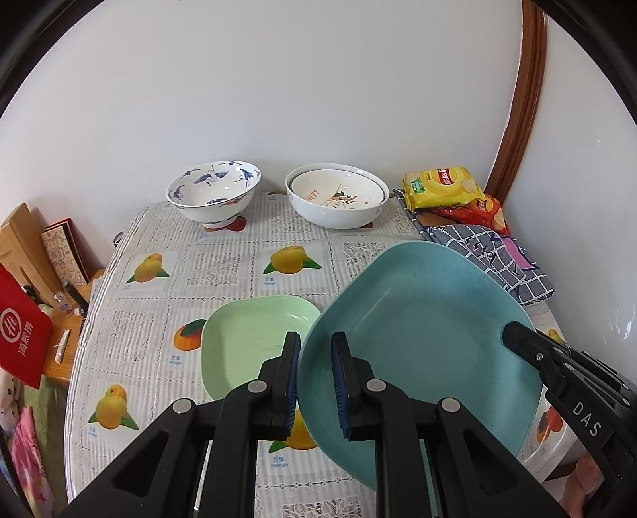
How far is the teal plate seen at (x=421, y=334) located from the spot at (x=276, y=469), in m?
0.197

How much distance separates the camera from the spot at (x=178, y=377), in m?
0.242

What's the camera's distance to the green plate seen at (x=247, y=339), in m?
0.280

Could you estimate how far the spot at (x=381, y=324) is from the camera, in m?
0.133

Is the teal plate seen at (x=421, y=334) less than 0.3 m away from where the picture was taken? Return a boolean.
True

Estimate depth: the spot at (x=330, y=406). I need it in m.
0.106

